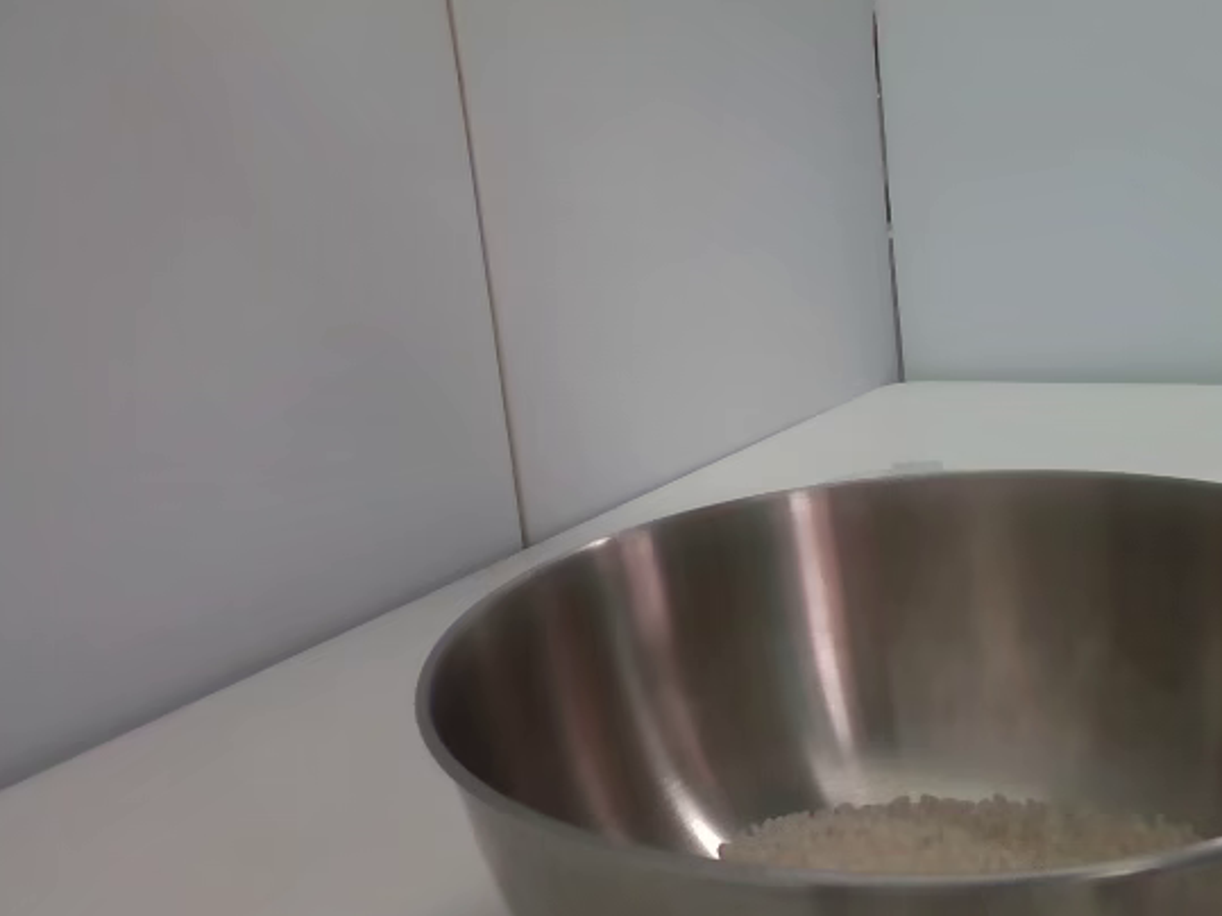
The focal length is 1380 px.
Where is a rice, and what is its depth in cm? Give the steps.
Pixel: (932, 835)
Endpoints: (737, 835), (1195, 835)
Apparent size = 1195 - 737 = 458 px
Actual size: about 11.8 cm
Depth = focal length * actual size / apparent size = 1380 * 11.8 / 458 = 35.6 cm
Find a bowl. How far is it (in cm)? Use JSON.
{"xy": [1184, 651], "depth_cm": 35.3}
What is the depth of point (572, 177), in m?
0.712
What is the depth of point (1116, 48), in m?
0.839
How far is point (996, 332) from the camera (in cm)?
93.1
